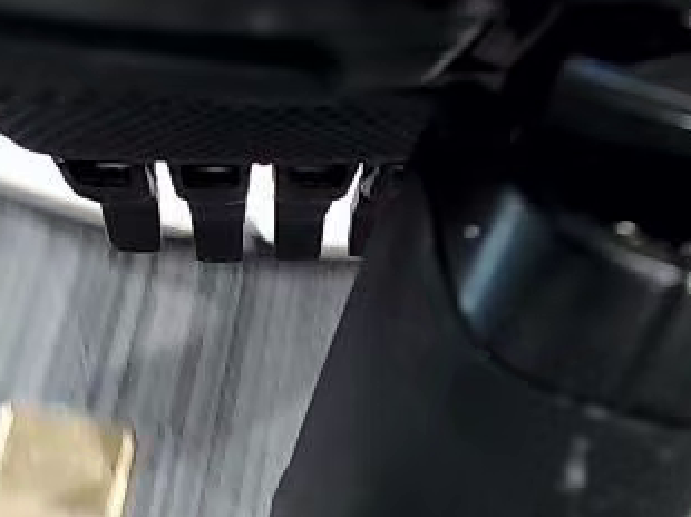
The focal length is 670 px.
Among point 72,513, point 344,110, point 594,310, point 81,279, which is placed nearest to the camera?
point 594,310

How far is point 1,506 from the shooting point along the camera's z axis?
0.547 metres

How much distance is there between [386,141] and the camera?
0.081 meters

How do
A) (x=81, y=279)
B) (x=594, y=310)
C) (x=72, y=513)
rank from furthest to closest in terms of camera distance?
1. (x=81, y=279)
2. (x=72, y=513)
3. (x=594, y=310)

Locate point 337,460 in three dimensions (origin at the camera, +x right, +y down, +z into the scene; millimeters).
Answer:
(-1, 20, 65)

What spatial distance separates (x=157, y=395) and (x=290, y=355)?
5.42 inches

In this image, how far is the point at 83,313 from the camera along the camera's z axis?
0.639 meters

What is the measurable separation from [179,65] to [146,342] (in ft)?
2.002

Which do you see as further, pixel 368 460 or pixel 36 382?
pixel 36 382

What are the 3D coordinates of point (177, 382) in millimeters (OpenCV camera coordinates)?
(-162, 119, 633)

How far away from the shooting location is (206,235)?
165mm

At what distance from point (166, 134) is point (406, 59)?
3.5 centimetres

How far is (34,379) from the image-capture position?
0.600 m

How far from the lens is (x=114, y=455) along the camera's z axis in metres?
0.588

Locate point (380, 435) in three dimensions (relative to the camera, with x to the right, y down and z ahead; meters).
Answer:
(0.003, 0.016, 0.061)

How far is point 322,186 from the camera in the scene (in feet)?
0.418

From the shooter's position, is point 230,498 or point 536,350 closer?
point 536,350

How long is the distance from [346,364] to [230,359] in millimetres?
606

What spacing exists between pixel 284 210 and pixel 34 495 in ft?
1.750

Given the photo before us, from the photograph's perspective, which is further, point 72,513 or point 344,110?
point 72,513

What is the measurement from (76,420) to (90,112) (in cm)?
58.1

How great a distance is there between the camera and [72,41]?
0.209 ft

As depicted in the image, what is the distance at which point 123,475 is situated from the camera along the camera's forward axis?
583mm
